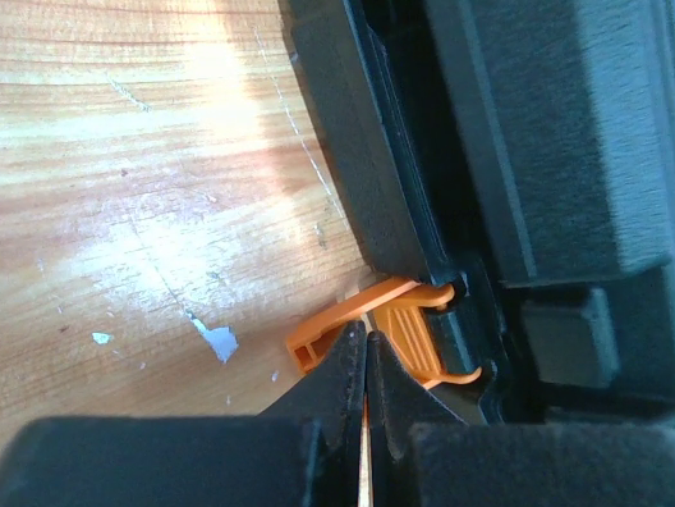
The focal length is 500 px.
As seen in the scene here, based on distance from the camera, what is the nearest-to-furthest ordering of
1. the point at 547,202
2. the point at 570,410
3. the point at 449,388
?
the point at 547,202 → the point at 570,410 → the point at 449,388

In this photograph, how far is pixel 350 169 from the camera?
0.456 ft

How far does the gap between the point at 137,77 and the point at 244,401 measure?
8.5 cm

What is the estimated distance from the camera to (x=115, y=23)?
0.378 feet

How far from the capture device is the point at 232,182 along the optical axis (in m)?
0.13

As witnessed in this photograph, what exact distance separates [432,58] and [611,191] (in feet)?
0.16

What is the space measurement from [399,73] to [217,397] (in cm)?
9.3

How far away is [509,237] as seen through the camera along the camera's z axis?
109 mm

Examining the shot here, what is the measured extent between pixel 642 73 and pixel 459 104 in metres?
0.03

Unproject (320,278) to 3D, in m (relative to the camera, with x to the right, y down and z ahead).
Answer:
(-0.005, 0.008, 0.150)

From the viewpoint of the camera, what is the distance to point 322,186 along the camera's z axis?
0.492 ft

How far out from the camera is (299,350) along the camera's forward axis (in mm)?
143

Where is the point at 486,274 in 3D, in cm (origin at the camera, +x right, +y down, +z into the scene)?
(4.1, 0.6, 13.6)

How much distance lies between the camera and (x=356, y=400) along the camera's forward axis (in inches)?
3.49

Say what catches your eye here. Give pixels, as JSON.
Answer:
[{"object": "small orange latch", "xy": [398, 337]}]

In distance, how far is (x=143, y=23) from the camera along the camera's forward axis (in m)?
0.12

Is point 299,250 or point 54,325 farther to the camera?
point 299,250

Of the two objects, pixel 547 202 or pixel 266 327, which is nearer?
pixel 547 202
